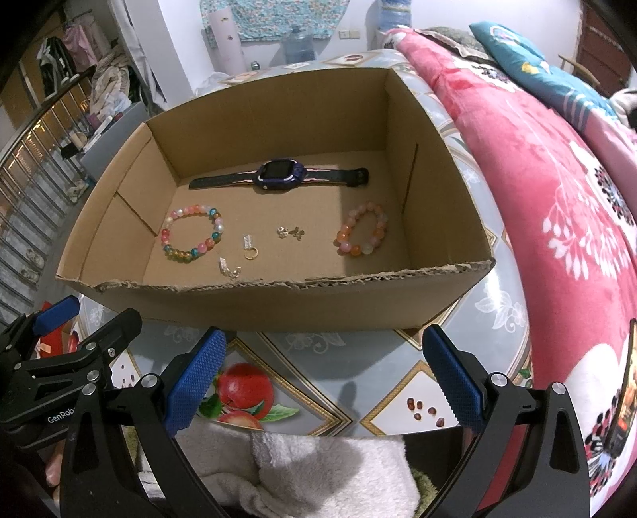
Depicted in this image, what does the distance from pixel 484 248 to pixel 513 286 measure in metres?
0.14

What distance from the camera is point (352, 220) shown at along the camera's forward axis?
8.87 inches

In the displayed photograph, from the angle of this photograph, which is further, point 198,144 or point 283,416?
point 198,144

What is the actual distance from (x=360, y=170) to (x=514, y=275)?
19.6 cm

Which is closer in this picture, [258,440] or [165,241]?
[258,440]

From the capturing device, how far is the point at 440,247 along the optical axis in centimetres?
13.5

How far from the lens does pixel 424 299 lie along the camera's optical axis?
0.11m

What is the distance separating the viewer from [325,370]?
17.3 cm

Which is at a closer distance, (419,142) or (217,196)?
(419,142)

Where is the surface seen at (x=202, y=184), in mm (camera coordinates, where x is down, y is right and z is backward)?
(-104, -165, -287)

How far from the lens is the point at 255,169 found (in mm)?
280

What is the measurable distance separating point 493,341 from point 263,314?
0.18 metres

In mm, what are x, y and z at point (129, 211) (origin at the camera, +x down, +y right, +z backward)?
(-57, -224, -207)

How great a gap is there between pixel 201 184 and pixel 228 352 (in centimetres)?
22.3

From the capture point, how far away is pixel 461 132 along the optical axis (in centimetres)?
30.1

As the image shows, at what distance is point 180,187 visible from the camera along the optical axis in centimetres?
29.8

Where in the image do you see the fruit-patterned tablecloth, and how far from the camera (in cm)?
(319, 383), 16.8 cm

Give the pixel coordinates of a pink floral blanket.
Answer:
(557, 191)

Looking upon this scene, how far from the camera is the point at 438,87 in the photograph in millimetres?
358
